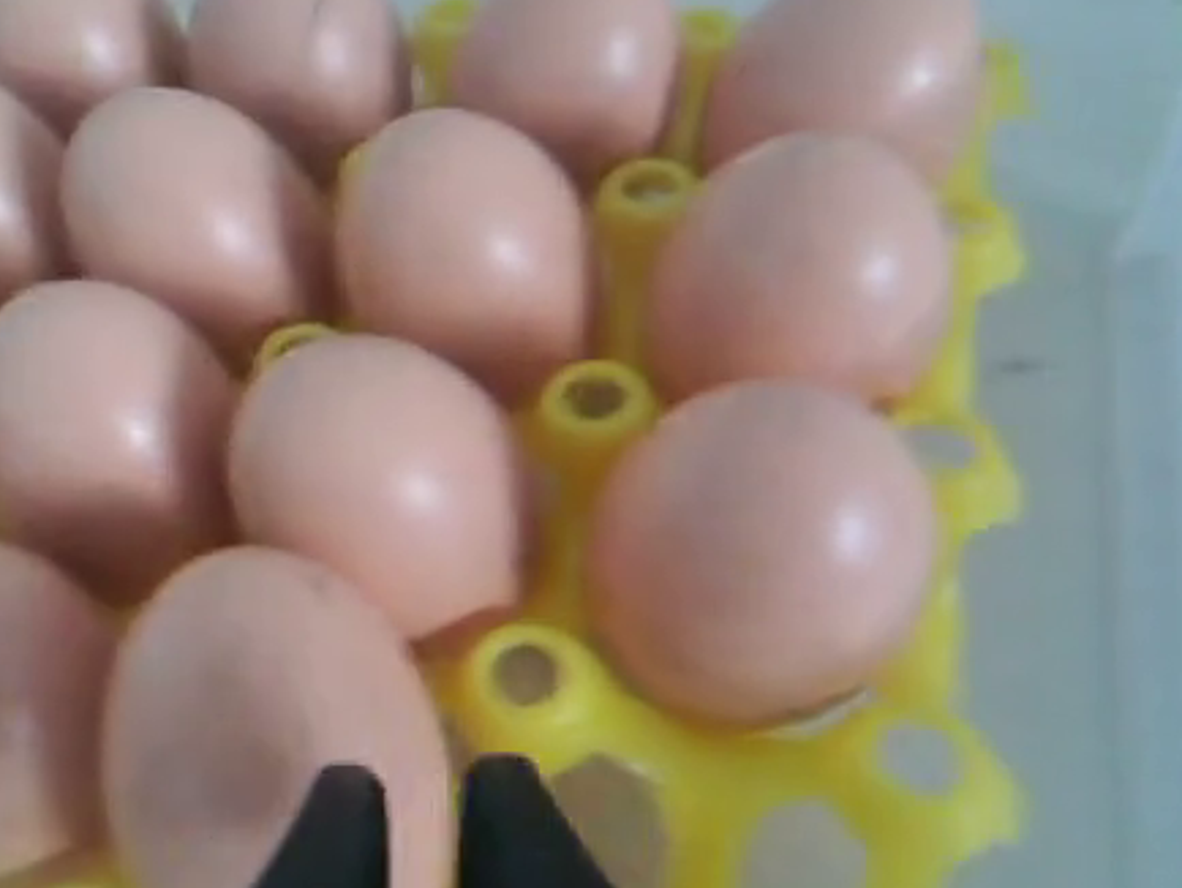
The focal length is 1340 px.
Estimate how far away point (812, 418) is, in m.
0.170
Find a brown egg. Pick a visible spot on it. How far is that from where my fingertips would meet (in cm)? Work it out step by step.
Where the fingertips would meet: pixel (420, 858), depth ≈ 12.0 cm
Brown egg: pixel (766, 529), depth ≈ 16.2 cm
Forward = object depth − fingertip depth = 16.2 − 12.0 = 4.2 cm
Right of the fingertips ≈ 4.1 cm
Down from the fingertips ≈ -2.9 cm
Straight-line distance = √(forward² + right² + down²) = √(4.2² + 4.1² + (-2.9)²) = 6.5 cm
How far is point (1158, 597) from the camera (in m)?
0.232
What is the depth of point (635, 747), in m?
0.169
